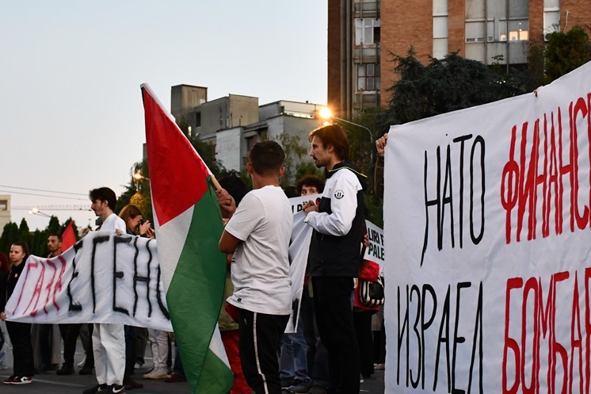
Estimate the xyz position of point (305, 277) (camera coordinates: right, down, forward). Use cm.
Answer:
(10, 80, 1085)

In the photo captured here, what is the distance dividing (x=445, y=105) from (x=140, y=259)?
126 feet

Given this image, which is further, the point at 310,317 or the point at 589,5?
the point at 589,5

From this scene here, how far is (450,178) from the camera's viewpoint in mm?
6717

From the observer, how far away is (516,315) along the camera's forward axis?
5.90 meters

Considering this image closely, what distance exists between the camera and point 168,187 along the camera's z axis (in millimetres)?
6998

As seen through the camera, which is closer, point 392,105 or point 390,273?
point 390,273

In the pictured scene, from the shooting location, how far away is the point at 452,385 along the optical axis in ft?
20.9

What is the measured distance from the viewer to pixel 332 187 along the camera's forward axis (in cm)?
775

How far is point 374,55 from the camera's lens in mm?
68349

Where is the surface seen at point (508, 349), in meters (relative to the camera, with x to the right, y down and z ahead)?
(1.17, 0.83, 5.92)

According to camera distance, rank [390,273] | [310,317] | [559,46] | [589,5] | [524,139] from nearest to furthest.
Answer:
[524,139]
[390,273]
[310,317]
[559,46]
[589,5]

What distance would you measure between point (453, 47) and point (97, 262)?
179 ft

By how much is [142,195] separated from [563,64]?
38682 millimetres

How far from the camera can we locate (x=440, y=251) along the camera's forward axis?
6.68m

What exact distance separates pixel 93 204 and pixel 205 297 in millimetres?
4904

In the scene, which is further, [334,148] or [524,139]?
[334,148]

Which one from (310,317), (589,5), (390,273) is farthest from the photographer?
(589,5)

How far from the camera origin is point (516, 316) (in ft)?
19.3

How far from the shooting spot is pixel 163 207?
275 inches

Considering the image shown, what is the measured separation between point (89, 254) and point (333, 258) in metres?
4.56

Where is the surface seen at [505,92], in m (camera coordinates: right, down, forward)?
(9.58, -4.78, 49.64)

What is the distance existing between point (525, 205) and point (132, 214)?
686cm
